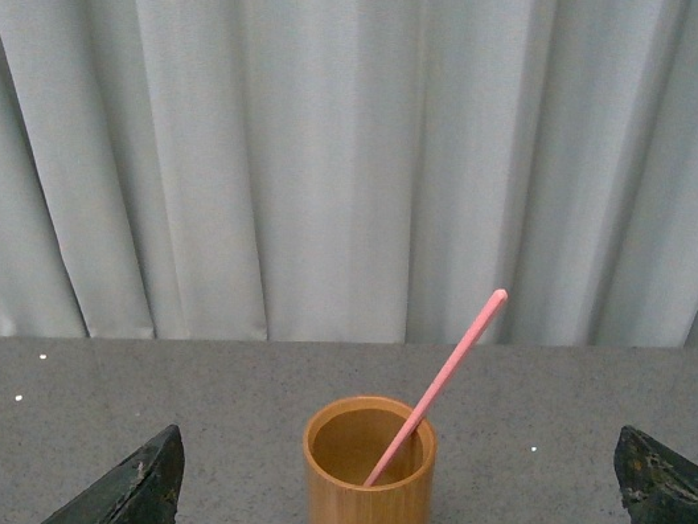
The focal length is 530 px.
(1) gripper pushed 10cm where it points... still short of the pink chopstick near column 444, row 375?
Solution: Yes.
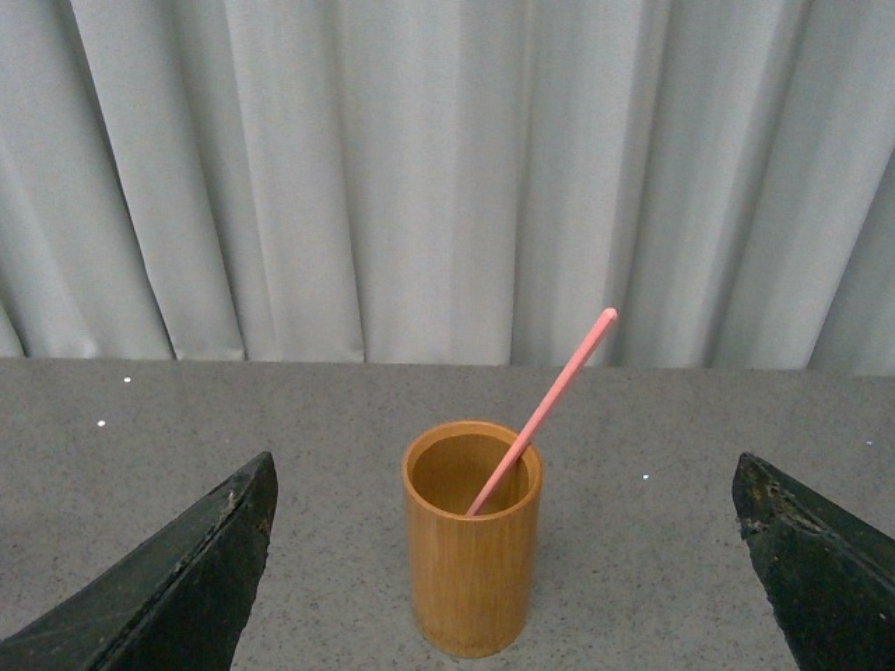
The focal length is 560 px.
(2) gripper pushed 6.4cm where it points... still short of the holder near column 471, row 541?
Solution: Yes.
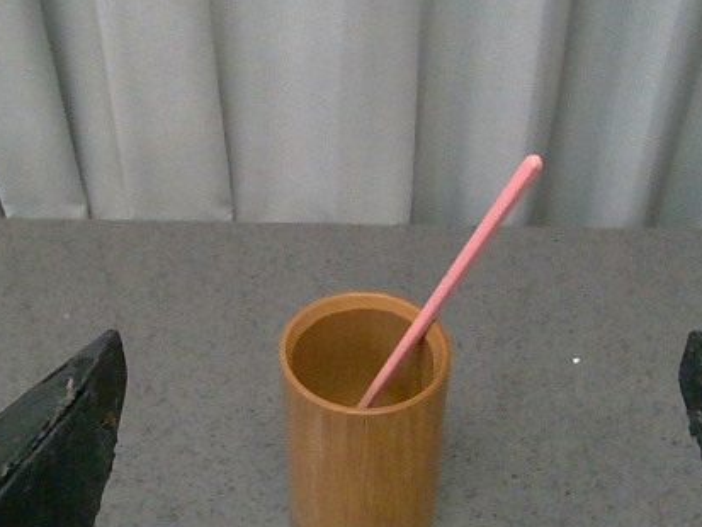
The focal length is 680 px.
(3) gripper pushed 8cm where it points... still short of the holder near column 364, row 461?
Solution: Yes.
